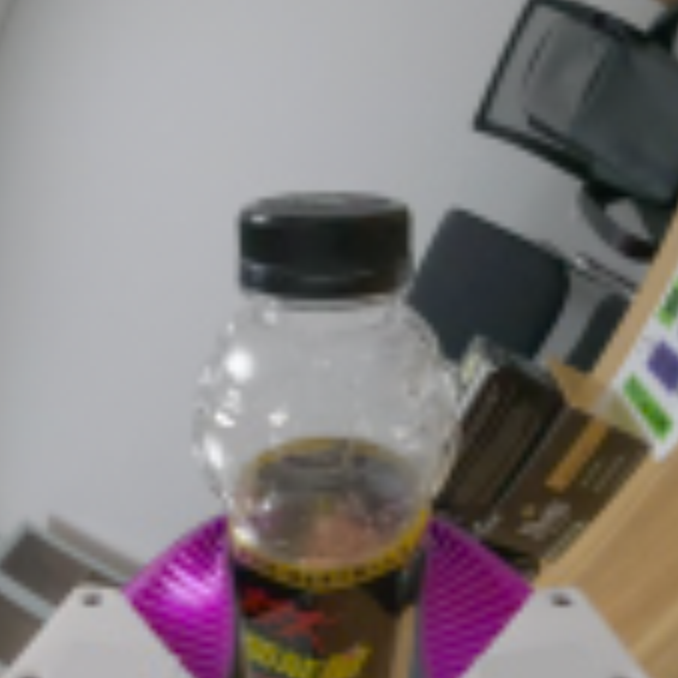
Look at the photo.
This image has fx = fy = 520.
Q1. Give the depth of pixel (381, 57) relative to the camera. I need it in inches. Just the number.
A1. 56.4

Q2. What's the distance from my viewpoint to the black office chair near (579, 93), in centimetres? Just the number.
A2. 93.2

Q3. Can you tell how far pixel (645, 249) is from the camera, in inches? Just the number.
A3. 32.8

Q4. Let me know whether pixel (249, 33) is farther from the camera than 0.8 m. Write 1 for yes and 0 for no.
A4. 1

